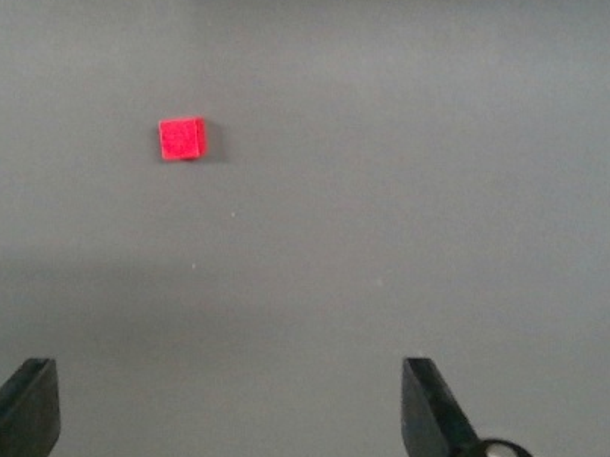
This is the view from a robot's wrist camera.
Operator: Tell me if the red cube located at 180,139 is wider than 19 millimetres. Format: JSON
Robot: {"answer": true}
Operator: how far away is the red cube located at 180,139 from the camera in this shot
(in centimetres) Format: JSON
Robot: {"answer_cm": 55.0}
